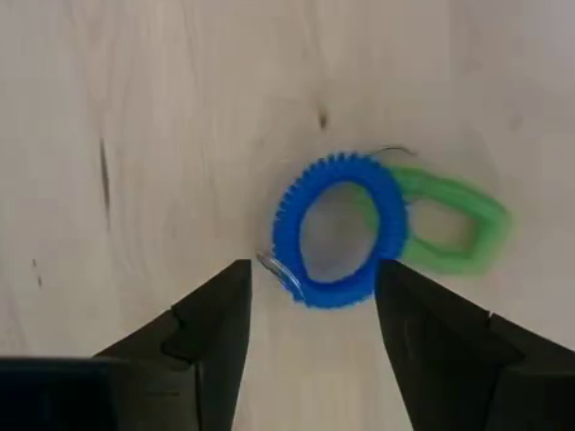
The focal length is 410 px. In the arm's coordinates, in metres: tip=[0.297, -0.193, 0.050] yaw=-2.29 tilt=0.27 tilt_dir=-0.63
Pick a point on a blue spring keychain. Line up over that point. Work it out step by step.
Blue spring keychain: pixel (339, 230)
Where the gripper would land: (295, 252)
Gap right in the image ≈ 0.017 m
Gap up in the image ≈ 0.007 m
Image right, in the arm's axes = (cos(yaw), sin(yaw)) = (cos(-2.29), sin(-2.29)) = (-0.659, -0.752)
Image up, in the arm's axes = (-sin(yaw), cos(yaw)) = (0.752, -0.659)
Move = gap right · image right + gap up · image up = 0.017 · (-0.659, -0.752) + 0.007 · (0.752, -0.659) = (-0.006, -0.017) m
Goal = tip + move = (0.297, -0.193) + (-0.006, -0.017) = (0.291, -0.210) m
Distance to move = √((-0.006)² + (-0.017)²) = 0.018 m
Already lined up (within 0.02 m)? 0.018 < 0.02, so yes
